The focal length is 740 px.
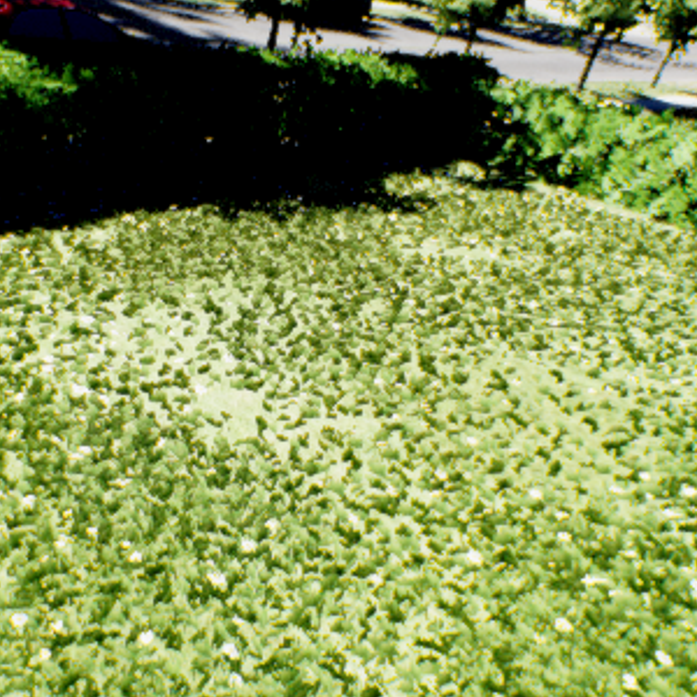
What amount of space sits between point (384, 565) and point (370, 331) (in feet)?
10.5

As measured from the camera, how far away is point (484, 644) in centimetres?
403

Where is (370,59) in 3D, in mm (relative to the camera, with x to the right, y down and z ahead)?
(346, -5246, 13392)

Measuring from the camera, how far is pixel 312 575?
438 centimetres

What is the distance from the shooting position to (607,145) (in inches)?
562

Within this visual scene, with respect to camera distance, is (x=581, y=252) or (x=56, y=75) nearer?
(x=56, y=75)

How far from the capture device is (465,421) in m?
6.06

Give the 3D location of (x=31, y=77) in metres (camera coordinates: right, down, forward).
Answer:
(-3.75, -3.20, 8.19)

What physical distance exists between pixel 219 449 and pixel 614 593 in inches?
101

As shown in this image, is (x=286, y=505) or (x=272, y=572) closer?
(x=272, y=572)

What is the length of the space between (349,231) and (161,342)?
4.00 meters

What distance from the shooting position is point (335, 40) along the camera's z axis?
82.1 ft

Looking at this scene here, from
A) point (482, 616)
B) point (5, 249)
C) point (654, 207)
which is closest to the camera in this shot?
point (482, 616)

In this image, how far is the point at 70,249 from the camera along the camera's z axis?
25.7 feet

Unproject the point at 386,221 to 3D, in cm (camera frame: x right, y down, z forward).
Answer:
(49, -180, 1058)

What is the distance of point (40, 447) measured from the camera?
187 inches

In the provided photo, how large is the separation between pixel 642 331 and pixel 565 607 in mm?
4923

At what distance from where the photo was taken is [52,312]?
6.37 meters

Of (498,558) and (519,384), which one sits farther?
(519,384)

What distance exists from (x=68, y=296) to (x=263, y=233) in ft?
10.1

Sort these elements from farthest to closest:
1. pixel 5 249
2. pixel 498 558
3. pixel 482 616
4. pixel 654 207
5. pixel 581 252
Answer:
pixel 654 207 > pixel 581 252 > pixel 5 249 > pixel 498 558 > pixel 482 616

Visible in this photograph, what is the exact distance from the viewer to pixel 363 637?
13.1 ft

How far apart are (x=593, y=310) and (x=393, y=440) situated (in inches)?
160
